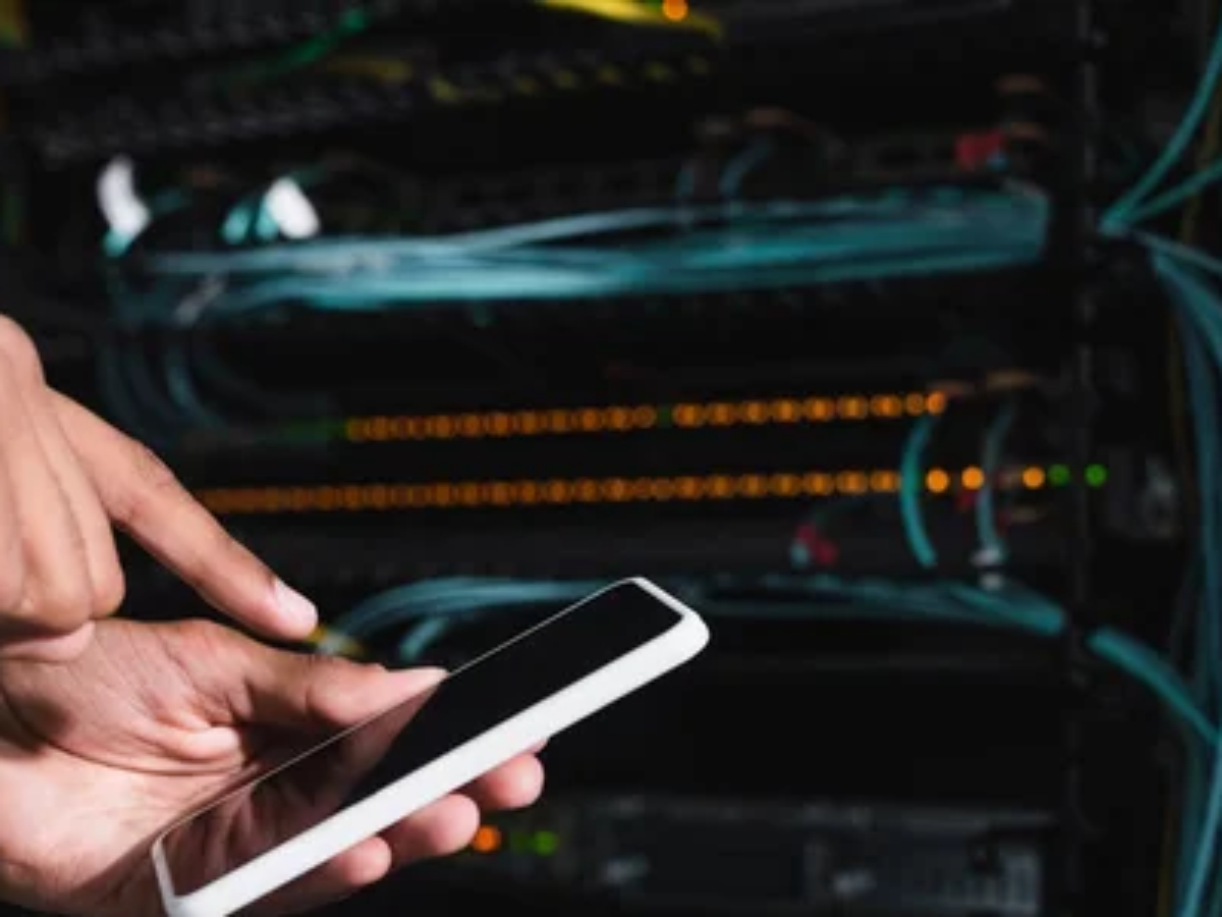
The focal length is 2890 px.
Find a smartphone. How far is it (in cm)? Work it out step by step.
Position in the image: (423, 750)
Opposite edges: (160, 897), (691, 609)
Size in pixels = √((691 − 160)² + (897 − 609)²) = 604 px
True size ≈ 13.3 cm
Distance from the camera = focal length × true size ÷ size in pixels = 2890 × 13.3 ÷ 604 = 63.6 cm
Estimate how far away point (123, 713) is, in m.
0.685
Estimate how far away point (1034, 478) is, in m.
0.907
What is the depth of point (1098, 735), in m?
0.871
